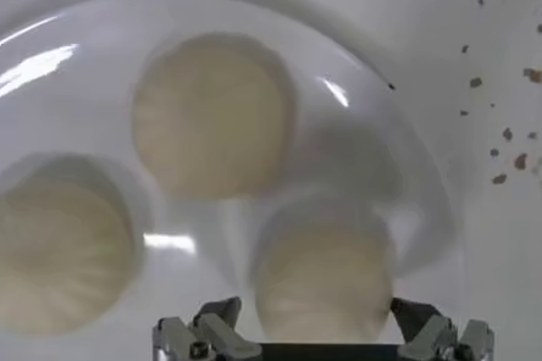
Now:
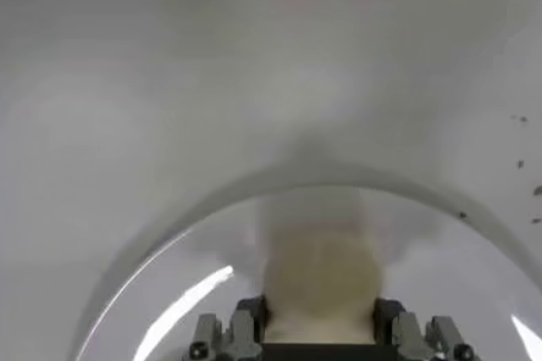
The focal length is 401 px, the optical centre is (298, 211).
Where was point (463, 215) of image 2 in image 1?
[392, 87]
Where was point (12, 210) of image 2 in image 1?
out of view
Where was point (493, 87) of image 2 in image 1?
out of view
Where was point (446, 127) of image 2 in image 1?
out of view
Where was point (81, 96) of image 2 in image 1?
out of view
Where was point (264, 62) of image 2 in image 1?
out of view
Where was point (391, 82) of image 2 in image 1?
out of view
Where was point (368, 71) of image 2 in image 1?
out of view
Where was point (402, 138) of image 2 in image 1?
out of view
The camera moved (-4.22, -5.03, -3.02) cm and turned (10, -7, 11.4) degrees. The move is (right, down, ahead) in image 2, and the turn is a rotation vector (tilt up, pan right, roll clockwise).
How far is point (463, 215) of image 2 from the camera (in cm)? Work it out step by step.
In image 1: (392, 87)
Lens distortion: small
Without the rotation = (392, 87) rotated by (-10, 7, -11.4) degrees = (420, 137)
Disparity in y = 137 - 215 = -78 px
Pixels from centre = 137 - 211 = -74 px
Depth = (focal length * move down - pixels from centre * move ahead) / disparity = (401 * (-5.03) - (-74) * (-3.02)) / (-78) = (-2017.03 - 223.48) / (-78) = -2240.51 / (-78) = 28.7 cm
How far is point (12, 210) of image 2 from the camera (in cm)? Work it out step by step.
In image 1: out of view, so can't triangulate
Estimated depth ~ 27.3 cm
